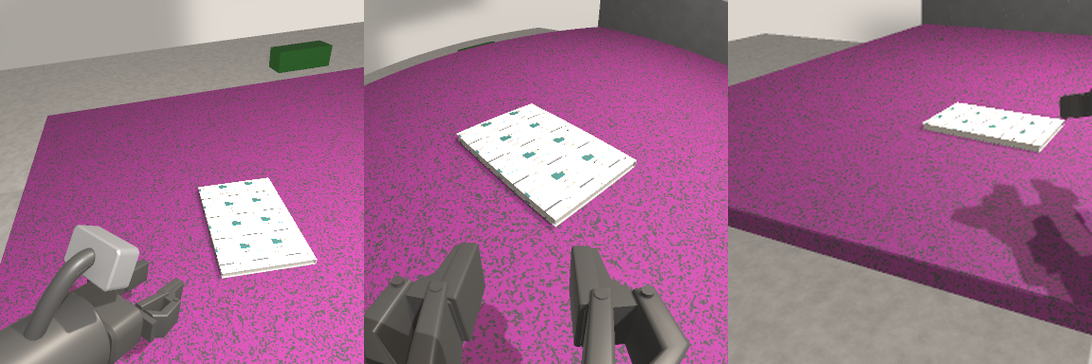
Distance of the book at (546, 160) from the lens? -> 31.5 cm
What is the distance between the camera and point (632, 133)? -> 38.7 cm
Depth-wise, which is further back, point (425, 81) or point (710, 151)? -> point (425, 81)
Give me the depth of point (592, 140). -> 35.0 cm
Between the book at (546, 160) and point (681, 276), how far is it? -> 20.1 cm
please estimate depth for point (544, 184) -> 28.3 cm
